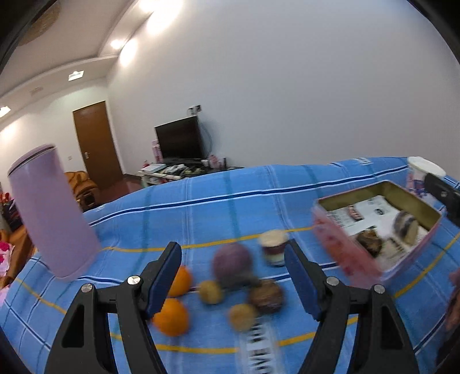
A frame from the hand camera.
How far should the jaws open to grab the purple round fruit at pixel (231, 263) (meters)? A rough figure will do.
Roughly 0.04 m.
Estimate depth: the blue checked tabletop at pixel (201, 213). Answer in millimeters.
Roughly 293 mm.
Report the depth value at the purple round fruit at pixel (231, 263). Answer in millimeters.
Roughly 165 mm.
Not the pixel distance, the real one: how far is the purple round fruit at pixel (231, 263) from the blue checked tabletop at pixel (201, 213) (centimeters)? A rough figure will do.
Roughly 14 cm.
